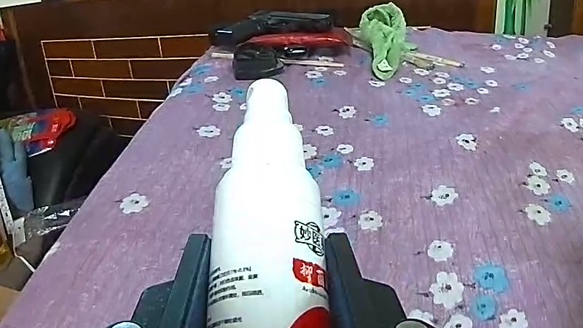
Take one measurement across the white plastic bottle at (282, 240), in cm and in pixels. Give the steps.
Actual size ≈ 2.7 cm
Edge pixels: (212, 240), (322, 240)
Size in pixels = 322 - 212 = 110 px
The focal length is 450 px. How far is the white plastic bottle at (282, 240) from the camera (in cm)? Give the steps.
Depth = focal length * actual size / size in pixels = 450 * 2.7 / 110 = 11.0 cm
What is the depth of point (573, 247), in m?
0.26
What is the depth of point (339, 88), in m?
0.55
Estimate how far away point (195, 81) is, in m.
0.58
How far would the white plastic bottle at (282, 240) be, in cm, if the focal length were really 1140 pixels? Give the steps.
Depth = focal length * actual size / size in pixels = 1140 * 2.7 / 110 = 28.0 cm
